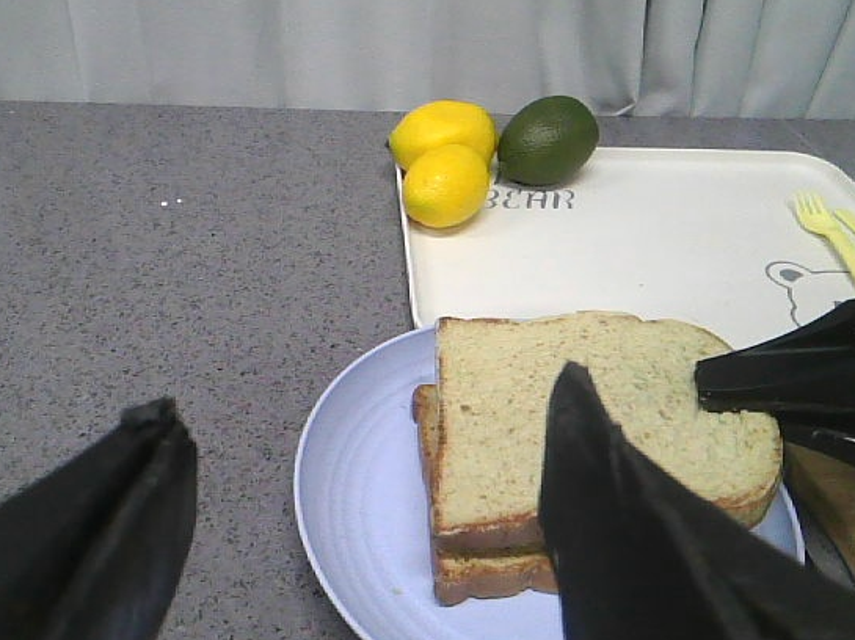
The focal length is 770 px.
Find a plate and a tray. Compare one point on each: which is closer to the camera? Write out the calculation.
Plate: at (358, 477), depth ≈ 37.3 cm
Tray: at (683, 234), depth ≈ 57.9 cm
Comparison: 37.3 < 57.9
Answer: plate
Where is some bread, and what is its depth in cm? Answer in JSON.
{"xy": [498, 364], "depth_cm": 36.3}
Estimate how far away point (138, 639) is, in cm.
9.2
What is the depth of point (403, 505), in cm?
36.5
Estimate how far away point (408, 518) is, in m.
0.360
